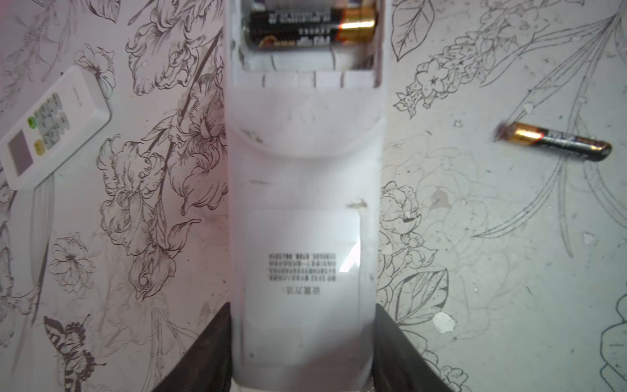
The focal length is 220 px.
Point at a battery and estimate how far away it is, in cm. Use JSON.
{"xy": [279, 29], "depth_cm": 7.8}
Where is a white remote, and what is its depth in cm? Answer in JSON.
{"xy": [70, 113], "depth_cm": 20.0}
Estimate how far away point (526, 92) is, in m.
0.129
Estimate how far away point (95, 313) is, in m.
0.210
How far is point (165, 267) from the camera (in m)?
0.191
